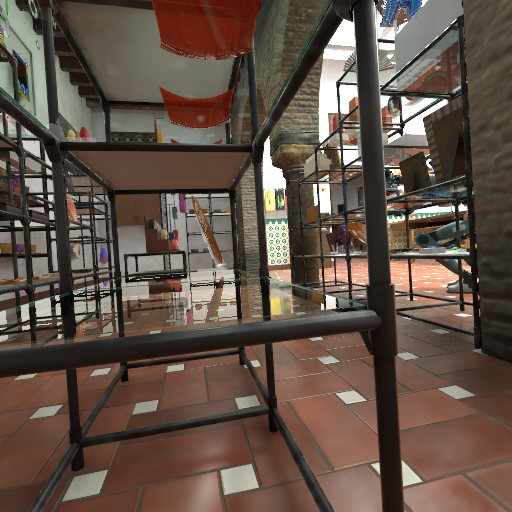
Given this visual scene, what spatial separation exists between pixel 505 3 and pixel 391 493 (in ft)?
4.099

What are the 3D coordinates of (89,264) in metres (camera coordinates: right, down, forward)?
(-2.646, 0.135, 4.745)

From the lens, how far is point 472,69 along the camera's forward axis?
958 millimetres

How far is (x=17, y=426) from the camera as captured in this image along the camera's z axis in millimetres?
715

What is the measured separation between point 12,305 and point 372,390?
10.238ft

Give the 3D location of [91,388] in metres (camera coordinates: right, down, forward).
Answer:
(-0.499, 0.402, 0.906)

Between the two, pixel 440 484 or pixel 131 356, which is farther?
pixel 440 484

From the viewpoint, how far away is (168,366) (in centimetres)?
104.9

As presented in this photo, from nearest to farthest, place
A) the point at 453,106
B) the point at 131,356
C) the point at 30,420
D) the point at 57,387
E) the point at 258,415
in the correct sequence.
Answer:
the point at 131,356
the point at 258,415
the point at 30,420
the point at 57,387
the point at 453,106

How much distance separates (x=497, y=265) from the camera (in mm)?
918

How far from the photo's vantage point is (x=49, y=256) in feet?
9.152

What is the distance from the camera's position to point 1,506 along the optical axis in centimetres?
47.7

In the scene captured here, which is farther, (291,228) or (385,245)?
(291,228)

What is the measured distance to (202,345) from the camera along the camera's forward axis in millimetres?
205

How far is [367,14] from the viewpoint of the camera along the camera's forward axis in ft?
0.763

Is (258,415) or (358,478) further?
(258,415)

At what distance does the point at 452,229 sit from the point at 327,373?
176.6cm

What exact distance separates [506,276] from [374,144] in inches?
37.23

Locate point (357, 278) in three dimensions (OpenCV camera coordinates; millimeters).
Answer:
(1208, 268, 3555)

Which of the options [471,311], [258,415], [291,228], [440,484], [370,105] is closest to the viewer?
[370,105]

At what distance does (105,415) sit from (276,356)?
1.850 feet

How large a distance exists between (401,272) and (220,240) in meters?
3.273

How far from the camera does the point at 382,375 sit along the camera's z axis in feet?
0.778
